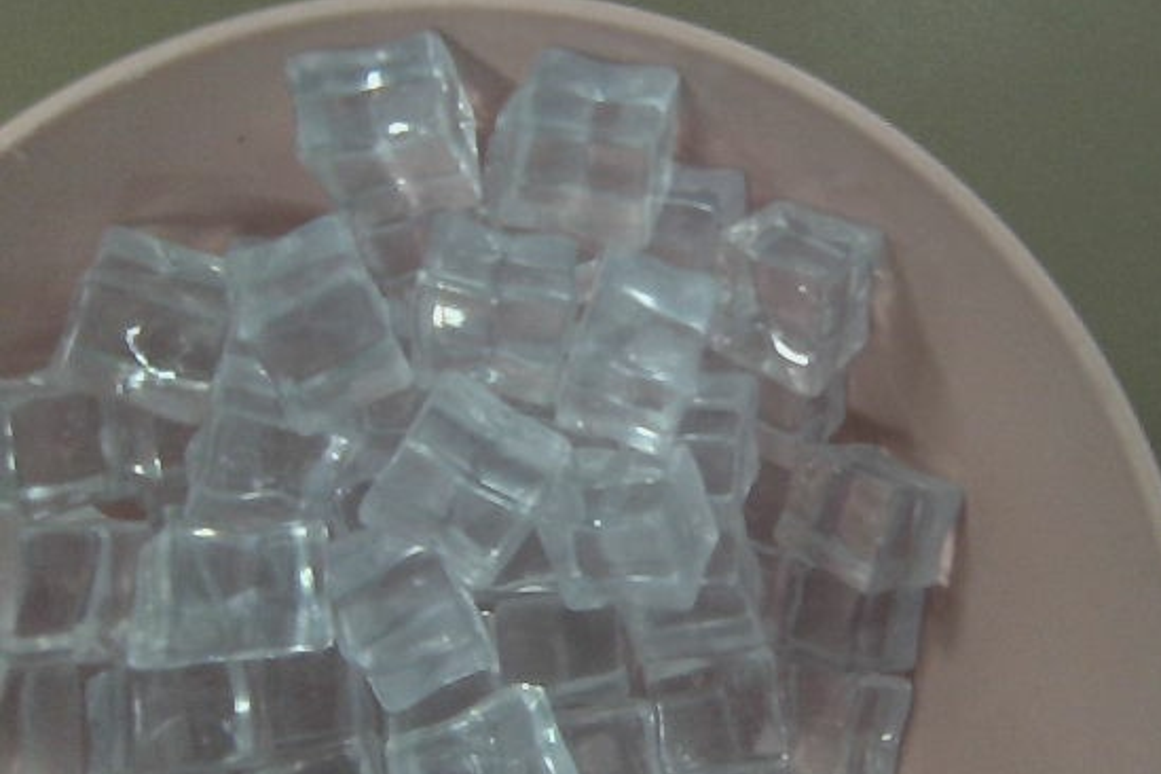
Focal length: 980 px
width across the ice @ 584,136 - 2.9 cm.
